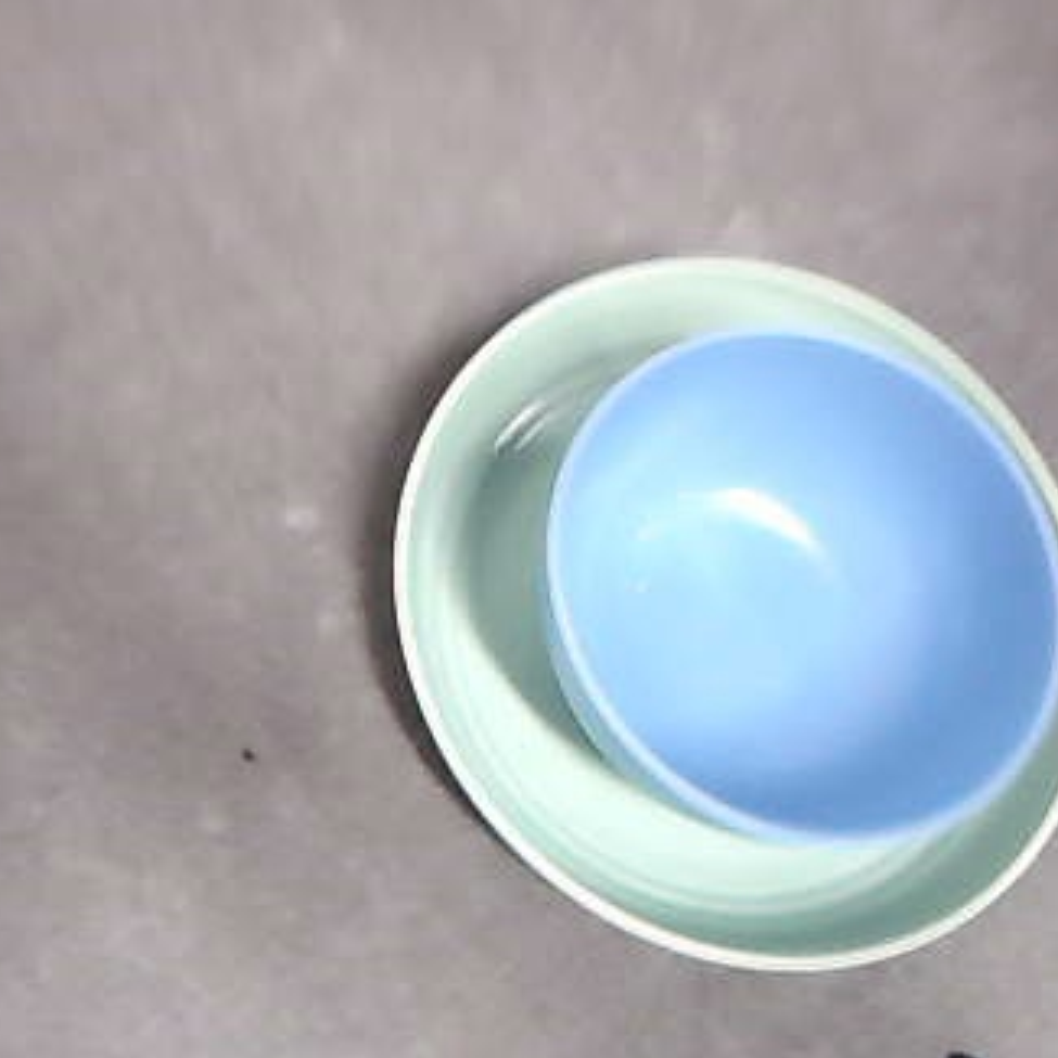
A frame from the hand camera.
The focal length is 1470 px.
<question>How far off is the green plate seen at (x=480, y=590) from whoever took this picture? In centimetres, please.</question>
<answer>40.5 centimetres</answer>
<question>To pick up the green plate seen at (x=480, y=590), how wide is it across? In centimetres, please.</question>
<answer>20.1 centimetres</answer>
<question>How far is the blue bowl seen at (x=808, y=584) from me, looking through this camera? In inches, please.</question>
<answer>16.8 inches</answer>
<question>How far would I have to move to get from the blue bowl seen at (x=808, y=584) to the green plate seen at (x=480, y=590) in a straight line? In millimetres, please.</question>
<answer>98 millimetres</answer>
